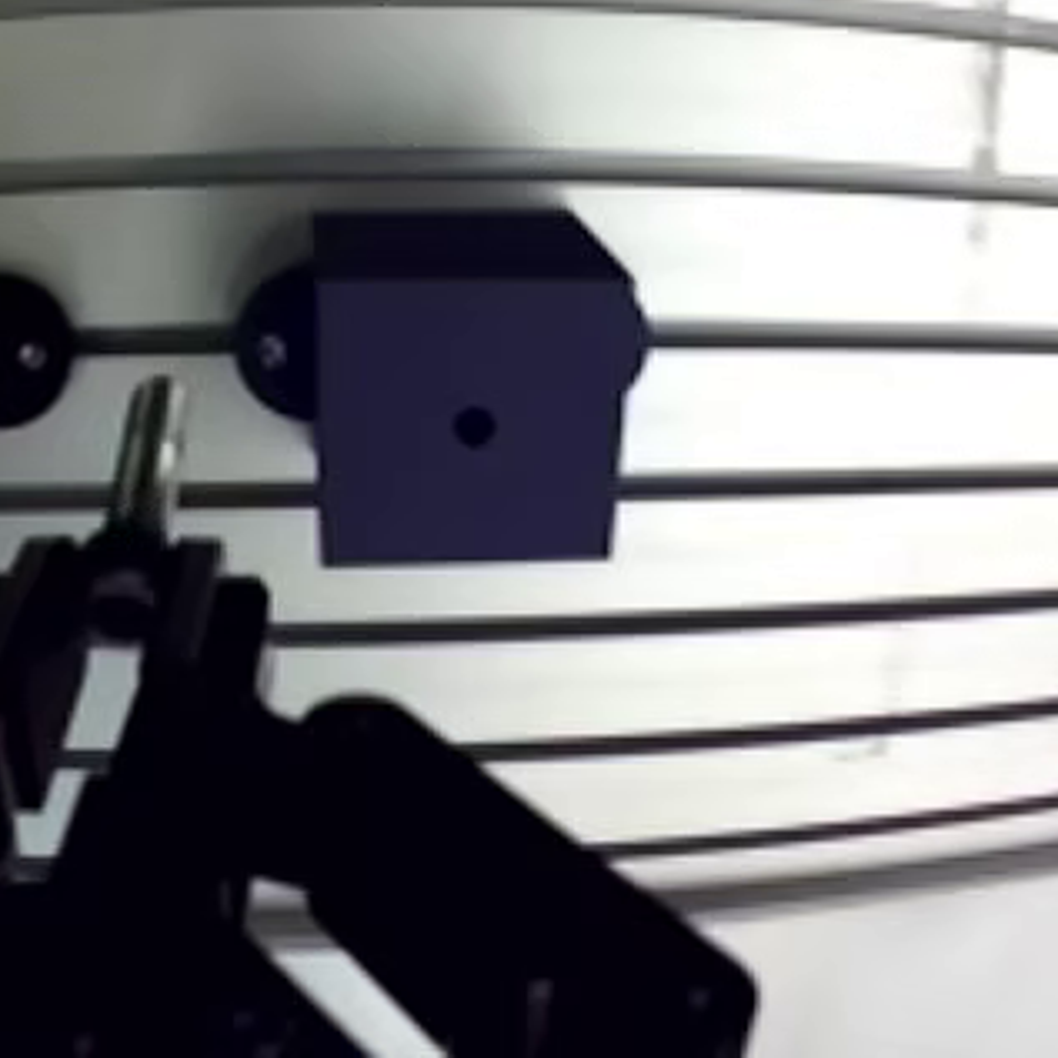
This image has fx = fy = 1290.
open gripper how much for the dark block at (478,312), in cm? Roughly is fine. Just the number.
7
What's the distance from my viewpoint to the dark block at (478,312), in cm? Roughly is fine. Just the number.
30
